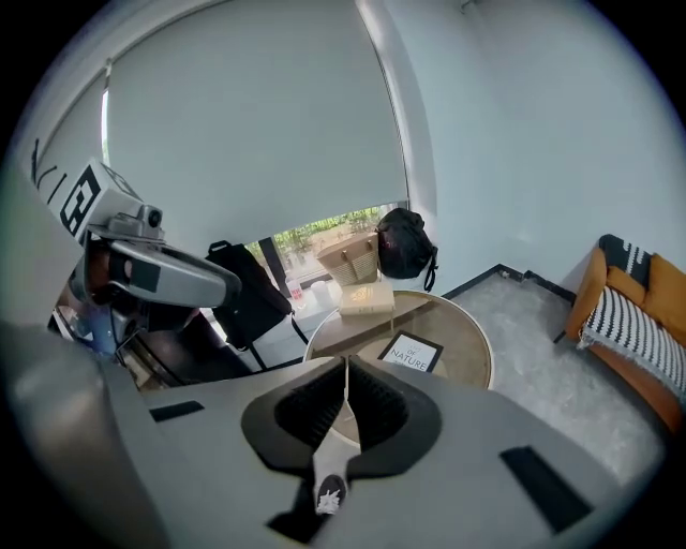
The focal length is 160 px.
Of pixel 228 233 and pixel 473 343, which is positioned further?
pixel 228 233

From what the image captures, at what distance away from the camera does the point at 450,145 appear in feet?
2.295

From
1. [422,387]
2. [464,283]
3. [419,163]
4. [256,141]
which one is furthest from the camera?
[464,283]

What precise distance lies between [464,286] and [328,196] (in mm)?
1321

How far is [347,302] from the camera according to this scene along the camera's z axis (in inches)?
27.75

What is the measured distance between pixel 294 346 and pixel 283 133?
3.998ft

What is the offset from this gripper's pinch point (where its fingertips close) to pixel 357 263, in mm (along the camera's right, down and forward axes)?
(72, -122, 784)

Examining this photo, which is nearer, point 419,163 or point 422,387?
point 422,387

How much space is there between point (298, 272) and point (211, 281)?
1.054 m

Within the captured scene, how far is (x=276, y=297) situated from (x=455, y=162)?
1.304m

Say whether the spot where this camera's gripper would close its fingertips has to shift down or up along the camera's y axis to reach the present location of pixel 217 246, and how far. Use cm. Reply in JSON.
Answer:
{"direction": "up", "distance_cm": 20.6}

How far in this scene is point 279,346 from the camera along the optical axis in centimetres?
91.2

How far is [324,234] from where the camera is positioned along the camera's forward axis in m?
1.154

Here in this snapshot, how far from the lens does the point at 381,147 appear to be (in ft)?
2.705

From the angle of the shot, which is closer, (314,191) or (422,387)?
(422,387)

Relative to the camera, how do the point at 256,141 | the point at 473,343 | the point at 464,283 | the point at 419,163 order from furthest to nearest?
the point at 464,283, the point at 419,163, the point at 256,141, the point at 473,343

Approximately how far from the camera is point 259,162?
2.251 ft

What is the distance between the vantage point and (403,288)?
1000mm

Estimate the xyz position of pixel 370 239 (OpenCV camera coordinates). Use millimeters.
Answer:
(136, -199, 880)

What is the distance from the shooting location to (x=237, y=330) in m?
0.711

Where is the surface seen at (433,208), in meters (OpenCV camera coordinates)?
(0.525, -0.402, 0.867)

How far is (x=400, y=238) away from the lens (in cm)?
78.2

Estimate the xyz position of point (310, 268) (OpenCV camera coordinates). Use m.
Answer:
(-0.260, -0.053, 1.181)

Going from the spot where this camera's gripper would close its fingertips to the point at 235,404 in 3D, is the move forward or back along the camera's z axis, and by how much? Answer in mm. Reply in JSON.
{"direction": "back", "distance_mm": 56}

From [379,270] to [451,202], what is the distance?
63.1 cm

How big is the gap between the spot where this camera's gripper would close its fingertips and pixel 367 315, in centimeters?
58.7

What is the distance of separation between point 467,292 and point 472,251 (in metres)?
0.391
